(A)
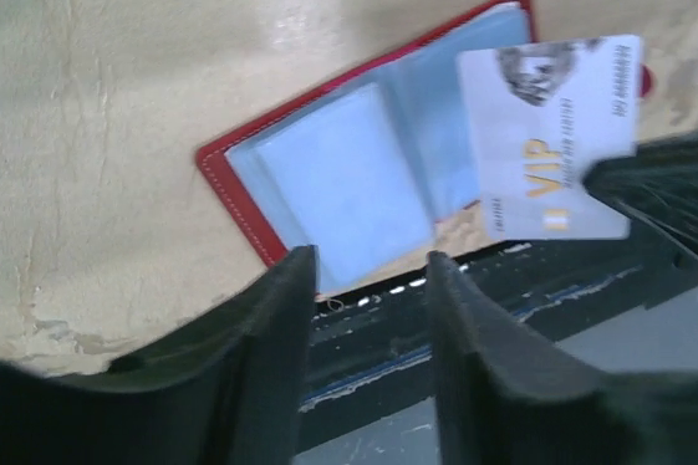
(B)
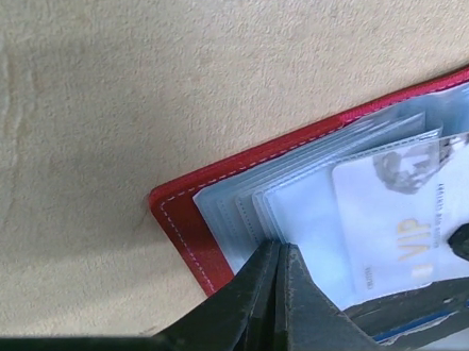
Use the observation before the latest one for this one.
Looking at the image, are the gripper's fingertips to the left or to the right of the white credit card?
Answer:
left
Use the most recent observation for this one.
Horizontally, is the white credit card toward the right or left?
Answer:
right
